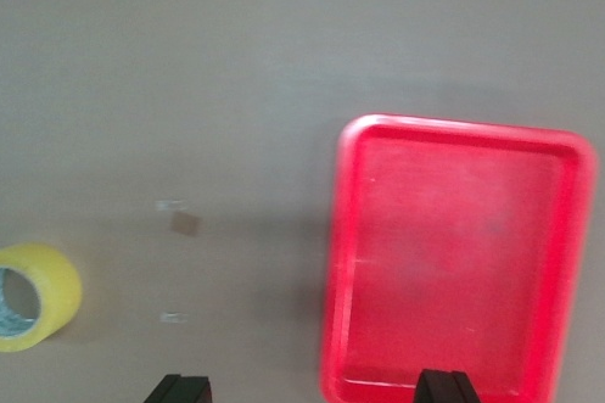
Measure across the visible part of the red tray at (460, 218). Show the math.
Real size ≈ 26.4 cm
Edge pixels: (331, 260), (575, 282)
Apparent size = √((575 − 331)² + (282 − 260)²) = 245 px
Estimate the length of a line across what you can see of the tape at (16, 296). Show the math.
Real size ≈ 10.6 cm
Edge pixels: (4, 249), (30, 345)
Apparent size = √((30 − 4)² + (345 − 249)²) = 99 px
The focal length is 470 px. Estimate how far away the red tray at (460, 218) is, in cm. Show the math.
Depth = focal length × real size / apparent size = 470 × 26.4 / 245 = 50.6 cm
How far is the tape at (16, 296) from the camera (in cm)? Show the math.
Depth = focal length × real size / apparent size = 470 × 10.6 / 99 = 50.3 cm
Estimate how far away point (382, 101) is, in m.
0.498
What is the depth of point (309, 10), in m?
0.481
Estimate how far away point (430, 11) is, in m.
0.481
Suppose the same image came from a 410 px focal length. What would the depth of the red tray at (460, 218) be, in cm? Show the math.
Depth = focal length × real size / apparent size = 410 × 26.4 / 245 = 44.2 cm
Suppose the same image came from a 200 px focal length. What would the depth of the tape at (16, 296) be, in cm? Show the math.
Depth = focal length × real size / apparent size = 200 × 10.6 / 99 = 21.4 cm
